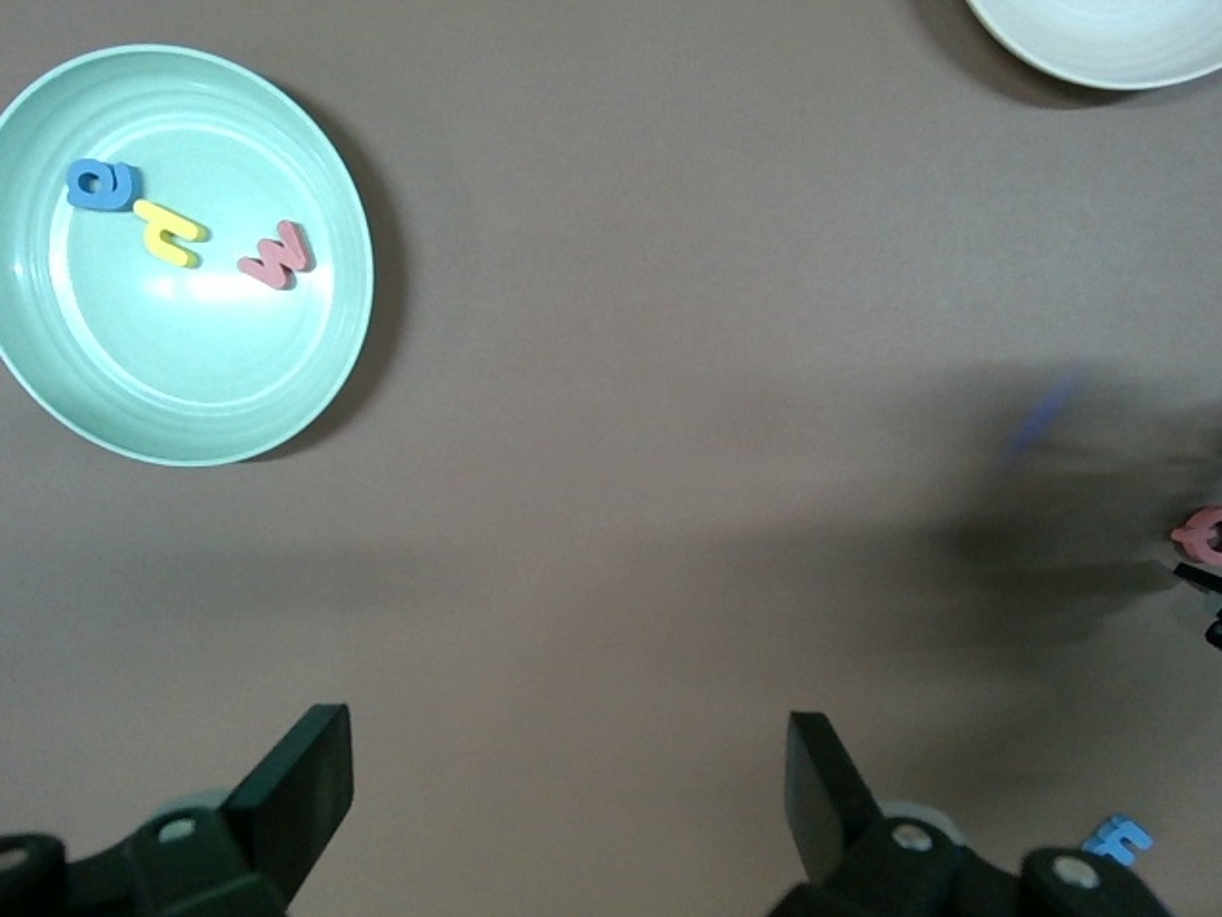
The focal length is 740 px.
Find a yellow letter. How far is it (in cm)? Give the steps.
Pixel: (168, 230)
Opposite edges: (156, 255), (176, 212)
Size in pixels = sqrt((176 - 156)^2 + (255 - 212)^2) = 47 px
True size ≈ 2.4 cm
Distance = focal length * true size / size in pixels = 740 * 2.4 / 47 = 37.8 cm
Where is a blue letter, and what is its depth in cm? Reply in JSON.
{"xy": [100, 184], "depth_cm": 37.1}
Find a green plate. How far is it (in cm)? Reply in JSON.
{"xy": [193, 390], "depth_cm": 38.9}
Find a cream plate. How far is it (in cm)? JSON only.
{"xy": [1108, 48], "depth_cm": 35.5}
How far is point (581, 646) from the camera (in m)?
0.42
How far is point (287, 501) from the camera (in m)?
0.41
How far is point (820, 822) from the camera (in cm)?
12.4
